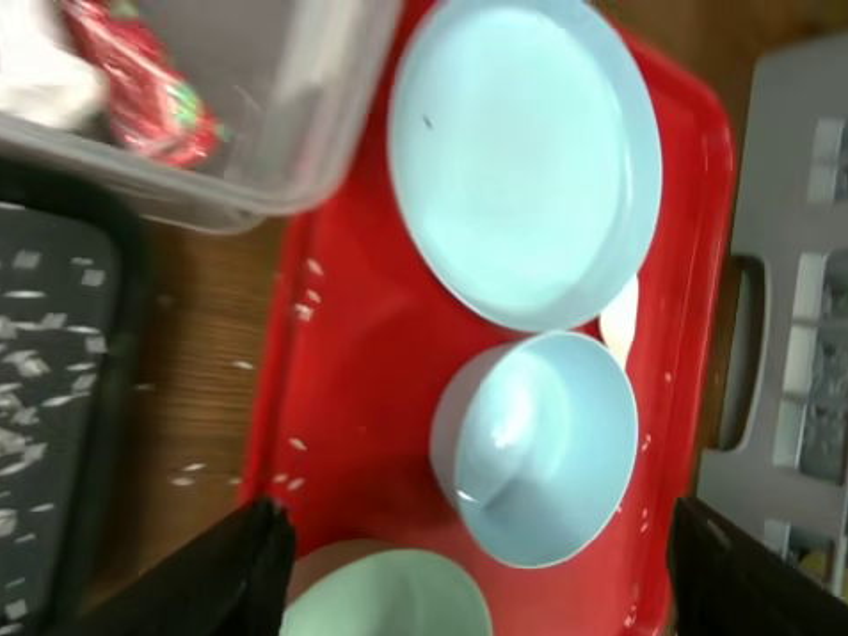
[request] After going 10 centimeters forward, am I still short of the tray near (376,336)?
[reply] Yes
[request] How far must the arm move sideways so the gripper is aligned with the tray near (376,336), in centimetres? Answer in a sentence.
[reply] The horizontal offset in the image from the tool tip to the tray near (376,336) is 5.0 centimeters to the left.
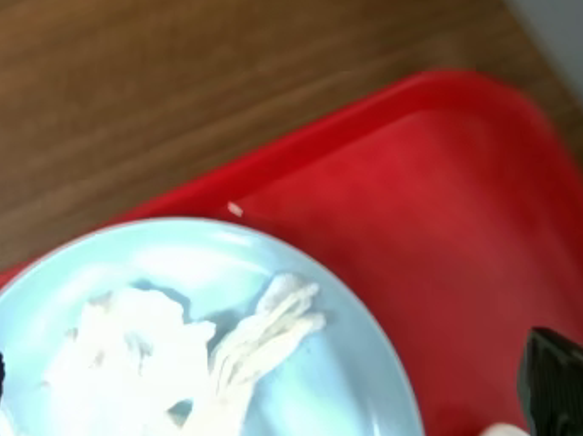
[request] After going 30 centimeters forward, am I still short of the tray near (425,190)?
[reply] No
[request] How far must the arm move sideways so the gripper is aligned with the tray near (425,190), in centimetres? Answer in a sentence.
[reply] The horizontal offset in the image from the tool tip to the tray near (425,190) is 7.4 centimeters to the right.
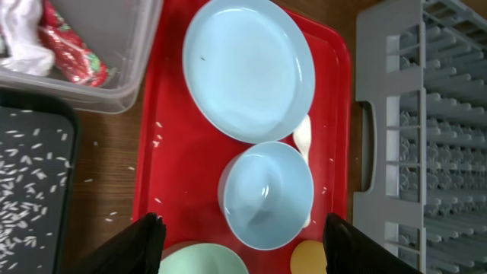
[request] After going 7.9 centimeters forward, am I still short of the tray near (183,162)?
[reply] Yes
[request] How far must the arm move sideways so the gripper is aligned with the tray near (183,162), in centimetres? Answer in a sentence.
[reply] The horizontal offset in the image from the tool tip to the tray near (183,162) is 6.6 centimeters to the left.
